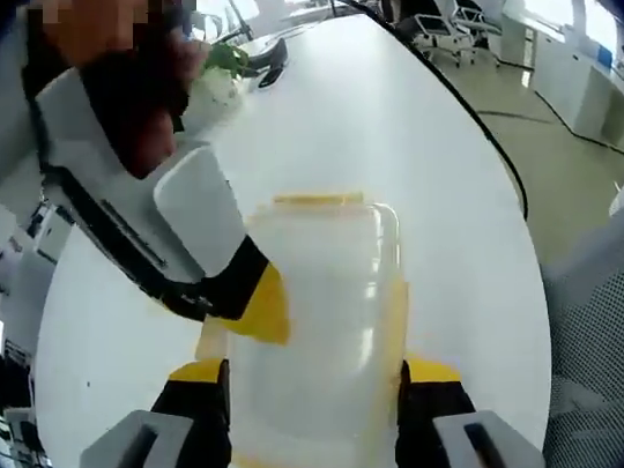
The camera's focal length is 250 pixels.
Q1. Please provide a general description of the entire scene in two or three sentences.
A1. A wrist-mounted or hand-held camera looks down on a white table in what appears to be an office, with a translucent rectangular object with yellowish edges lying between yellow-tipped gripper fingers. Another white and black gripper with a yellow tip reaches in from the upper left, over the object. Office chairs, white furniture and a plant are visible in the background.

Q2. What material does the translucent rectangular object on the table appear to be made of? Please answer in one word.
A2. Plastic

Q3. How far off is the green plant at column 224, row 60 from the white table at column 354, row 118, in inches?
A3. 13.1 in

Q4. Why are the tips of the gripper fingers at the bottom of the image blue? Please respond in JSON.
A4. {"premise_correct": false, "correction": "The tips of the gripper fingers at the bottom of the image are yellow, not blue."}

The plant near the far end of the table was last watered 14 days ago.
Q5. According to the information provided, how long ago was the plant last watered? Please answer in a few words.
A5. 14 days ago

